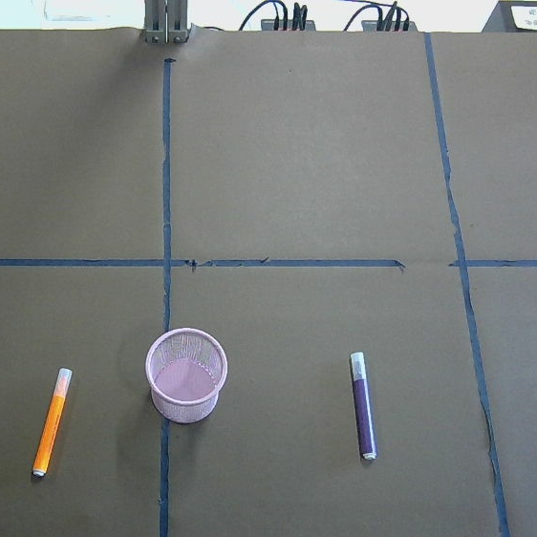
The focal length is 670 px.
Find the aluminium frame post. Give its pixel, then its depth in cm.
(166, 20), 98.8 cm
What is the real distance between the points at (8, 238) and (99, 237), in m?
0.124
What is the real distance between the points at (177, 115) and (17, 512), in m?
0.602
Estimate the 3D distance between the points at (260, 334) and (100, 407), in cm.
22.4
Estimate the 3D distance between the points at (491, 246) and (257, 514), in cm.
48.7
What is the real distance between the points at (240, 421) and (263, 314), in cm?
14.7
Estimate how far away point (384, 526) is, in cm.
78.3
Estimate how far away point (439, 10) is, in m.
1.204
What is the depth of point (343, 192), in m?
0.942
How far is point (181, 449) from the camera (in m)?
0.814
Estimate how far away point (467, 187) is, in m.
0.942
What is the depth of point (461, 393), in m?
0.836
